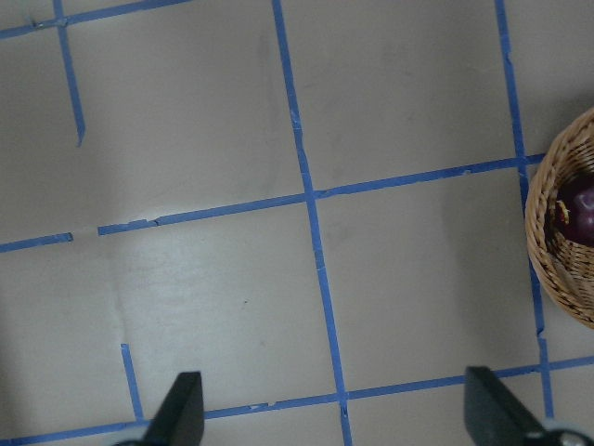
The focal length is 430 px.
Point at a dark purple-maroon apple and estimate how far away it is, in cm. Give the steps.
Pixel: (574, 216)
Edge pixels: (574, 178), (574, 241)
Apparent size = 241 − 178 = 63 px
Real size ≈ 6.7 cm
Depth = focal length × real size / apparent size = 430 × 6.7 / 63 = 45.7 cm
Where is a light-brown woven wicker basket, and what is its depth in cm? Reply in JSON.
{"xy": [563, 262], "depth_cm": 47.3}
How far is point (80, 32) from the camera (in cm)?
47.9
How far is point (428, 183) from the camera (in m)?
0.483
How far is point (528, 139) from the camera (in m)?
0.475
